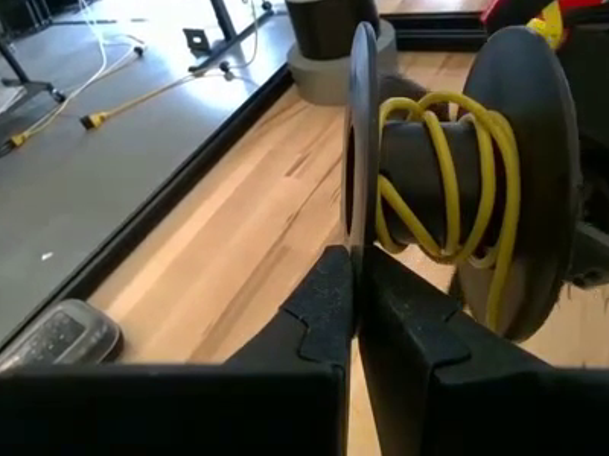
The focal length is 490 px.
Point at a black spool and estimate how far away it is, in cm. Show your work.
Location: (331, 5)
Edge pixels: (291, 22), (375, 4)
Apparent size = sqrt((375 - 291)^2 + (22 - 4)^2) = 86 px
Actual size: about 9.7 cm
Distance = focal length * actual size / apparent size = 490 * 9.7 / 86 = 55.3 cm
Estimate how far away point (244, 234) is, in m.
0.47
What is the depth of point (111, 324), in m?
0.39
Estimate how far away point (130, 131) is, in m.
2.42
